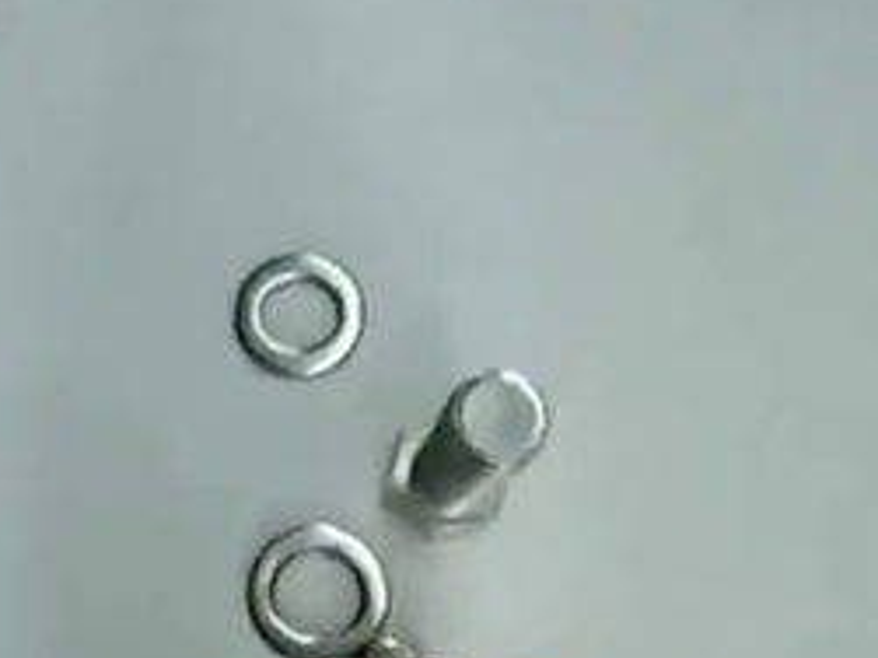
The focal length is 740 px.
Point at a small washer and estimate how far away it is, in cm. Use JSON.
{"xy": [292, 271], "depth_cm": 21.0}
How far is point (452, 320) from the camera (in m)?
0.21
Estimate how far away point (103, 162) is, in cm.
22.0
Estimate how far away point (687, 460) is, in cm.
20.2
